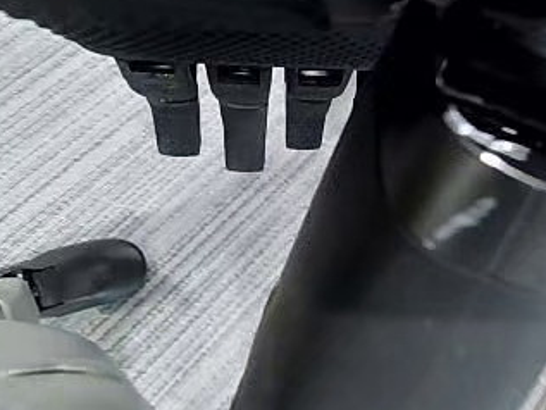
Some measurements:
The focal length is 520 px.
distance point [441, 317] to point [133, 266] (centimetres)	53
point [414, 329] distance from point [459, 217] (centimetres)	2
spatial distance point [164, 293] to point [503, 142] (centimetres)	62
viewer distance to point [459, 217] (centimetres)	7
